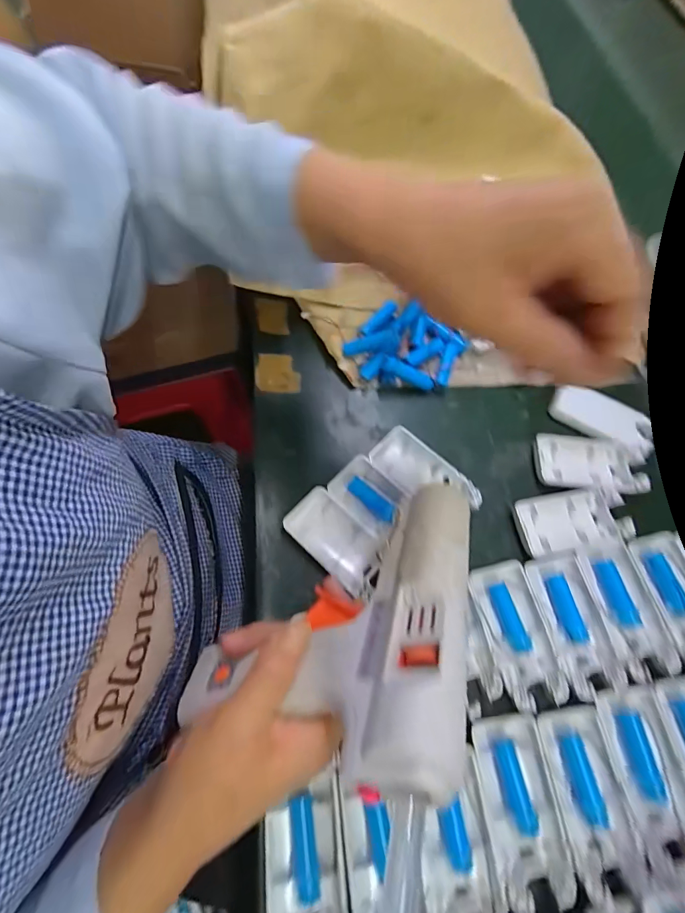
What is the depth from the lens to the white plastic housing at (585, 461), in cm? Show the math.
Opposite edges: (535, 467), (649, 478)
Actual span across the view ~ 10.0 cm
Span in the image = sqrt((649 - 535)**2 + (478 - 467)**2) = 115 px
Focal length ~ 400 px
Distance = focal length * actual span / span in the image = 400 * 10.0 / 115 = 34.8 cm
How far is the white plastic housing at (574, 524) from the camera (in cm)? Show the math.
Opposite edges: (520, 540), (631, 518)
Actual span across the view ~ 9.2 cm
Span in the image = sqrt((631 - 520)**2 + (540 - 518)**2) = 113 px
Distance = focal length * actual span / span in the image = 400 * 9.2 / 113 = 32.6 cm
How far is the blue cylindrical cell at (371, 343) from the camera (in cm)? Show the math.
Opposite edges: (343, 346), (400, 341)
Actual span across the view ~ 5.3 cm
Span in the image = sqrt((400 - 343)**2 + (346 - 341)**2) = 57 px
Distance = focal length * actual span / span in the image = 400 * 5.3 / 57 = 37.2 cm
